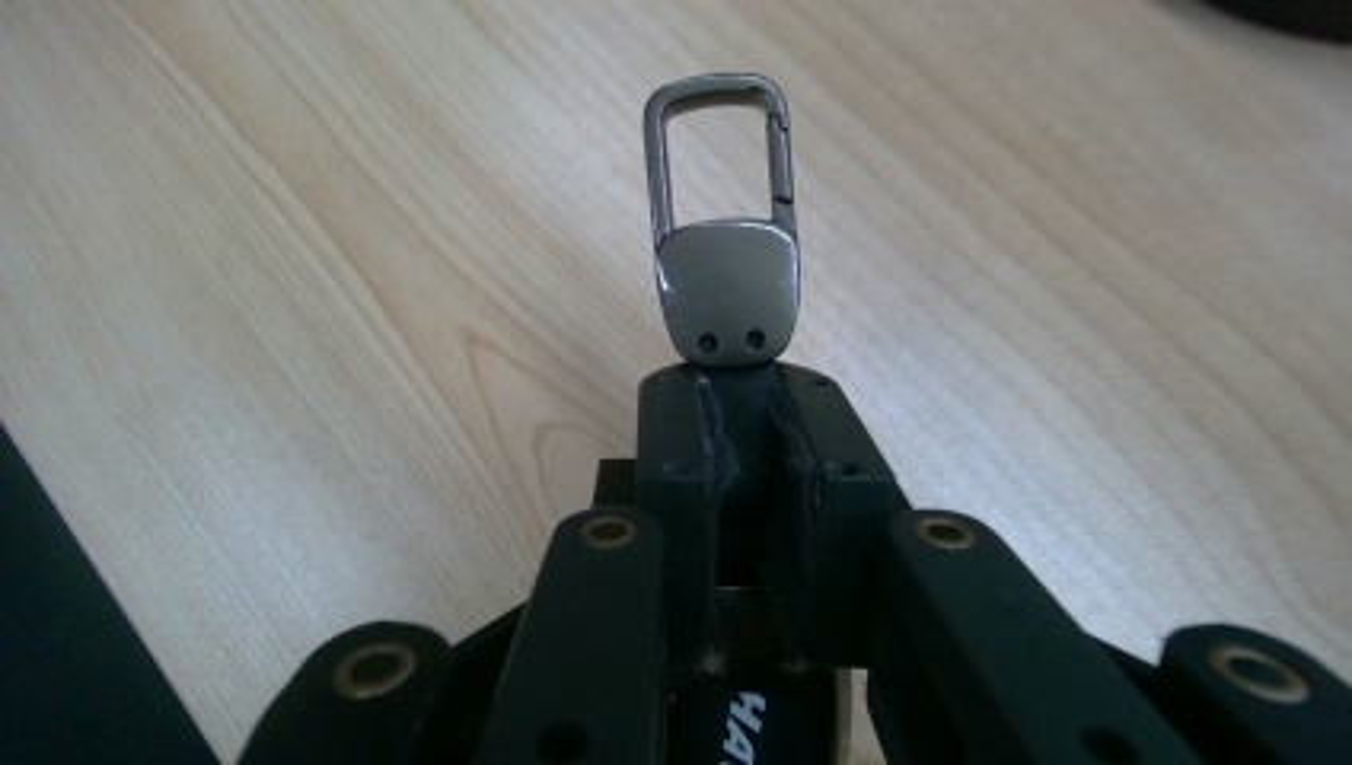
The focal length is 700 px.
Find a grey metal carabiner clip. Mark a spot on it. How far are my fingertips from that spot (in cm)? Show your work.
Where the fingertips would meet: pixel (729, 422), depth ≈ 11.2 cm
Grey metal carabiner clip: pixel (725, 259), depth ≈ 8.2 cm
Ahead = object depth - fingertip depth = 8.2 - 11.2 = -3.0 cm
Right of the fingertips ≈ -0.3 cm
Down from the fingertips ≈ -2.1 cm
Total distance = √(ahead² + right² + down²) = √((-3.0)² + (-0.3)² + (-2.1)²) = 3.7 cm
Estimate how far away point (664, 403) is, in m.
0.09
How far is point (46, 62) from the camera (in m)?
0.19
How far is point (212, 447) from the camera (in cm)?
16.5
